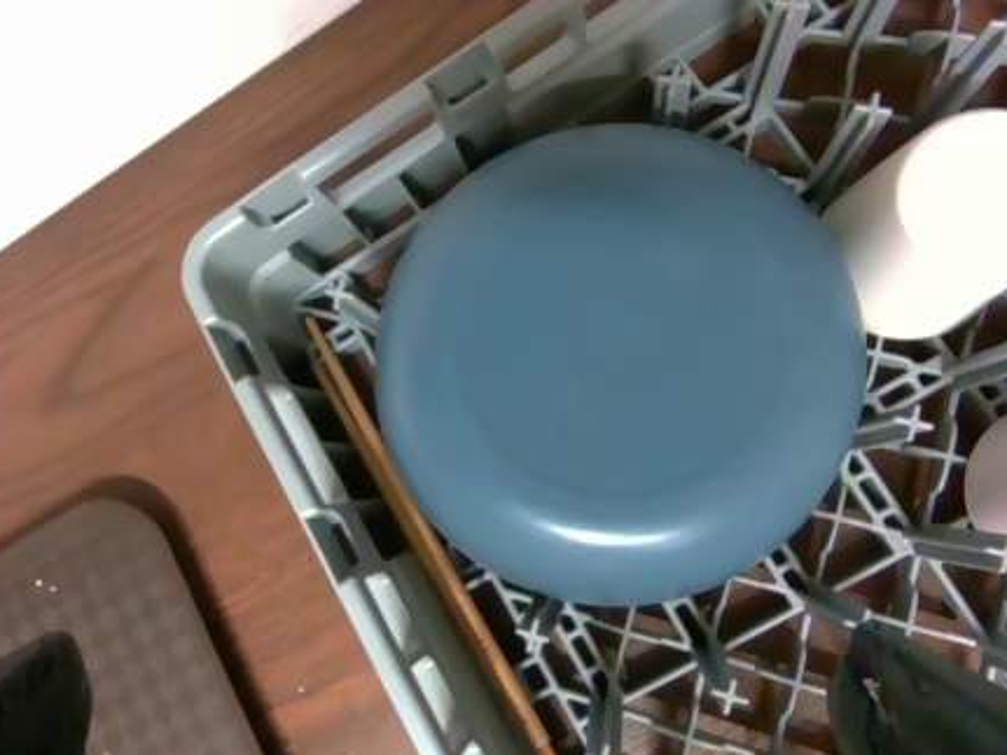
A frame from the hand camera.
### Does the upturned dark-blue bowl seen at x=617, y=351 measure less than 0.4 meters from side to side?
yes

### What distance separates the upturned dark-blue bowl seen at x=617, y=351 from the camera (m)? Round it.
approx. 0.27 meters

